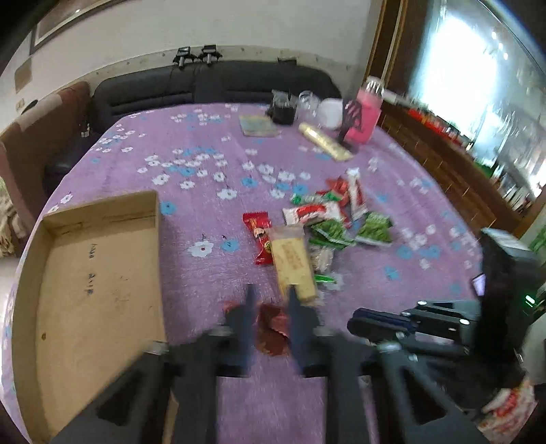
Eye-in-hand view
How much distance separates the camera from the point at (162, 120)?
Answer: Roughly 443 millimeters.
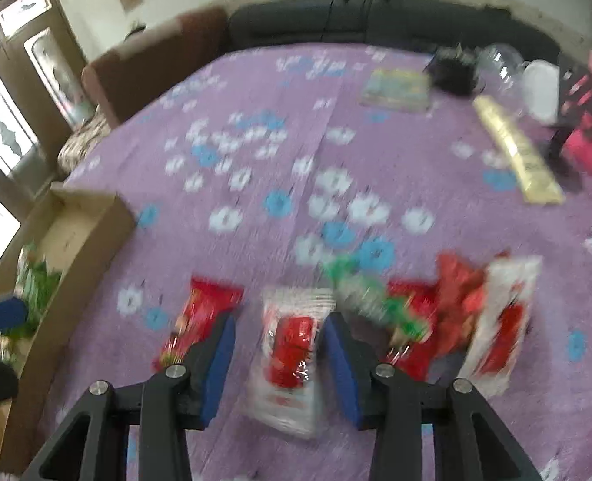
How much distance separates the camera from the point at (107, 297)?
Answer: Roughly 167 millimeters.
